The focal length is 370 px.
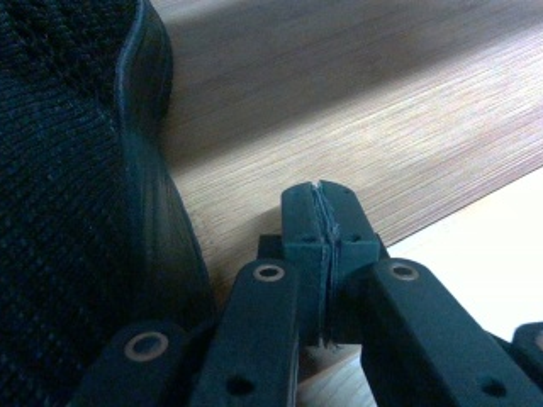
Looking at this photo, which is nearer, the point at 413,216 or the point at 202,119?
the point at 413,216

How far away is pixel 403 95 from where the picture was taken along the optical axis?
0.473 ft

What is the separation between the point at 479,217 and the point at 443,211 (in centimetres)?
1.1

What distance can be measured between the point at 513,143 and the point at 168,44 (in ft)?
0.480

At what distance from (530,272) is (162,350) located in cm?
10.4

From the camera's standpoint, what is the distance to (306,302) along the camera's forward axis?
0.253ft

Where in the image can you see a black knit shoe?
(22, 211)

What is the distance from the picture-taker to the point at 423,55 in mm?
156

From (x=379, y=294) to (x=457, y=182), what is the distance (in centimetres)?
7.4

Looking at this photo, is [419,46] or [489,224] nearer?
[489,224]

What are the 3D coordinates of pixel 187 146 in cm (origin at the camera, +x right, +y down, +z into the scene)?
(-3.2, -2.1, 14.0)

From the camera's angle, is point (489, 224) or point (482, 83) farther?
point (482, 83)

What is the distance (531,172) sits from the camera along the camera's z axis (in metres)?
0.120

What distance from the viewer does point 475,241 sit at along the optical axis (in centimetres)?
10.9

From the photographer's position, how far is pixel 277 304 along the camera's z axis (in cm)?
6.1

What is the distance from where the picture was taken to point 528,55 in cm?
15.0

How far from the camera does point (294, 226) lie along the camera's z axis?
79mm

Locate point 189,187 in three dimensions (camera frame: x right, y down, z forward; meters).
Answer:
(-0.029, -0.006, 0.129)
